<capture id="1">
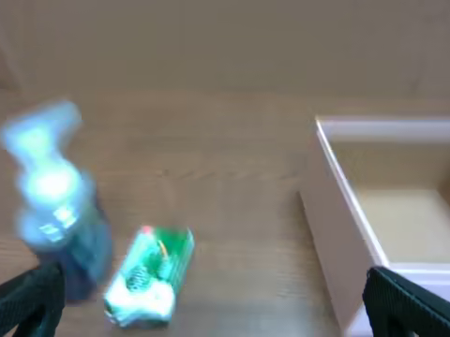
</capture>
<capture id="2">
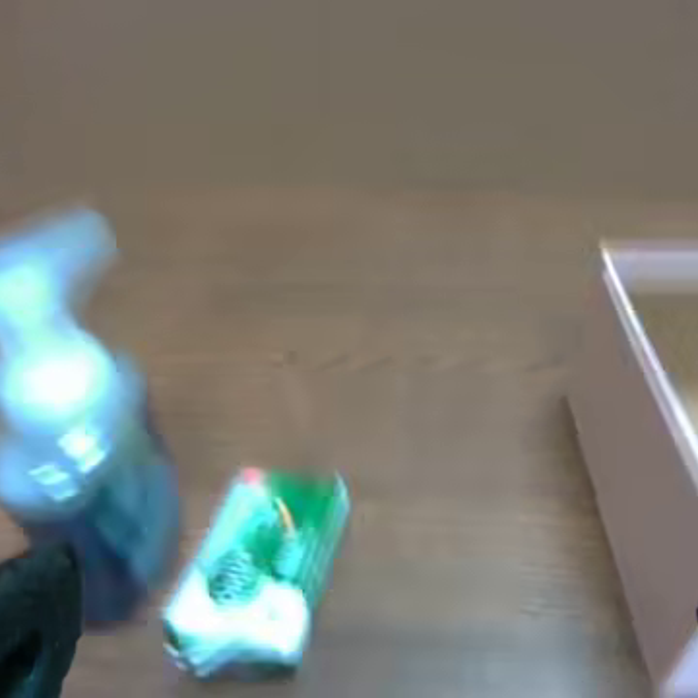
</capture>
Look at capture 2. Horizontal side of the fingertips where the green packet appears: left
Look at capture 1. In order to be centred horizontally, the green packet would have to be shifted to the right.
